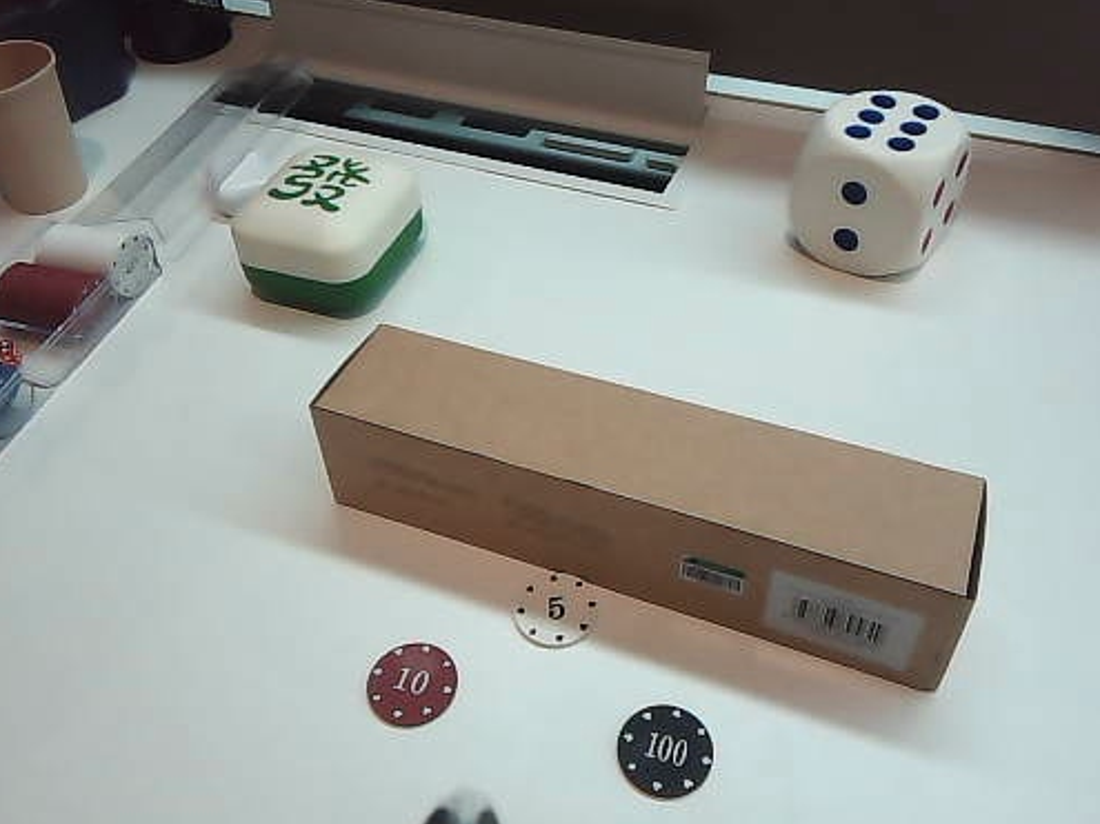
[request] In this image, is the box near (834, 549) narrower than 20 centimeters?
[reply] yes
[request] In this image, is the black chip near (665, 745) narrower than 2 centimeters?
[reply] no
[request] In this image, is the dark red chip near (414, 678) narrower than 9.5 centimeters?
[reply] yes
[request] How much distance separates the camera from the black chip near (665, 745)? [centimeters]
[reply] Roughly 41.2 centimeters from the viewpoint.
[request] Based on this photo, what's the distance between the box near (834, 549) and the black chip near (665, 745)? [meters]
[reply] I get 0.105 meters.
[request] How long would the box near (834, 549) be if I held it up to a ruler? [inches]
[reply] Best guess, 11.4 inches.
